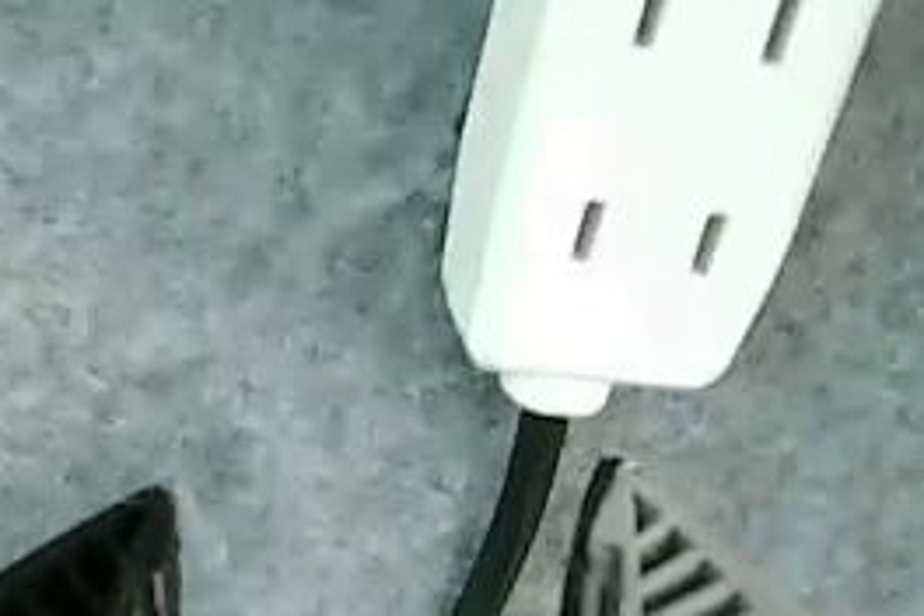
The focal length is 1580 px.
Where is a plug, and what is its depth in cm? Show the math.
Location: (680, 12)
Endpoints: (473, 97), (809, 181)
Size in pixels = √((809 − 473)² + (181 − 97)²) = 346 px
Actual size ≈ 3.2 cm
Depth = focal length × actual size / size in pixels = 1580 × 3.2 / 346 = 14.6 cm
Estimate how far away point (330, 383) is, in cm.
17.6
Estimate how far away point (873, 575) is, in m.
0.19
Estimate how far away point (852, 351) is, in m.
0.18
